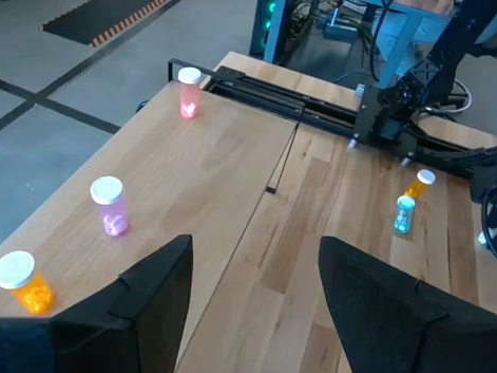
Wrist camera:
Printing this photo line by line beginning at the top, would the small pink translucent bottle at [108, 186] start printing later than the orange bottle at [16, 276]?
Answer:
no
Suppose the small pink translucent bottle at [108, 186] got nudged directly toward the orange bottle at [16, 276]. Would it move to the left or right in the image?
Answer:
left
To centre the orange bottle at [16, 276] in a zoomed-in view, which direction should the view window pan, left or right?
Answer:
left
